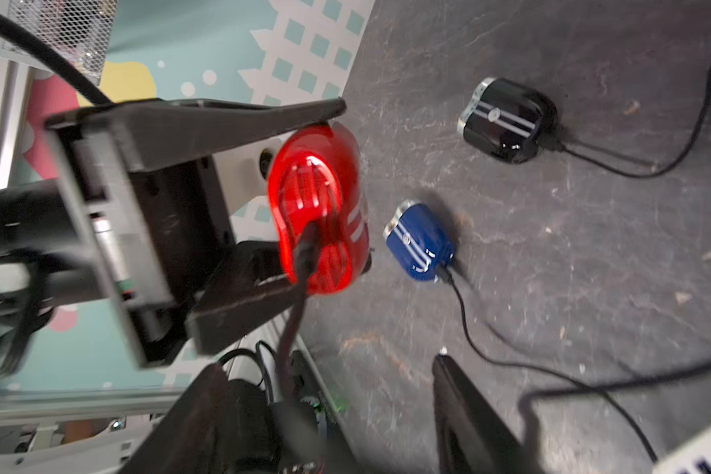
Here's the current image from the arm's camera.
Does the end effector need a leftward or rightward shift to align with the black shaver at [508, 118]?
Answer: right
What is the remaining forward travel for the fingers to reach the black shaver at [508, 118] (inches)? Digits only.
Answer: 7.9
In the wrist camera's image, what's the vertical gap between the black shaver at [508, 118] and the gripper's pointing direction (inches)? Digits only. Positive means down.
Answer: -0.8
